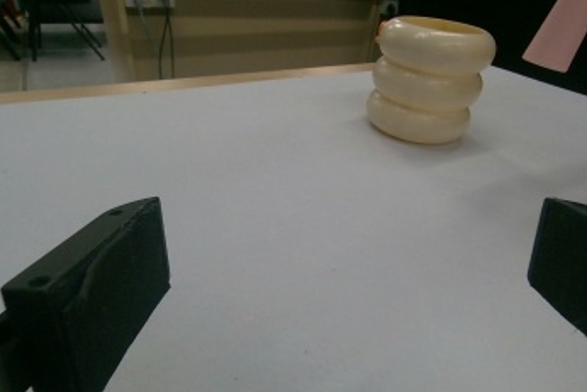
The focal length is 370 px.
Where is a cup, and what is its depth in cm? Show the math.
Position in the image: (431, 80)
Edges: (371, 72), (480, 88)
Apparent size = sqrt((480 - 371)^2 + (88 - 72)^2) = 110 px
Physical size: about 10.0 cm
Depth = focal length * physical size / apparent size = 370 * 10.0 / 110 = 33.6 cm
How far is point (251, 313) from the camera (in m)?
0.18
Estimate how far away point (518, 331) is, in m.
0.18
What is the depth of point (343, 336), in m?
0.17
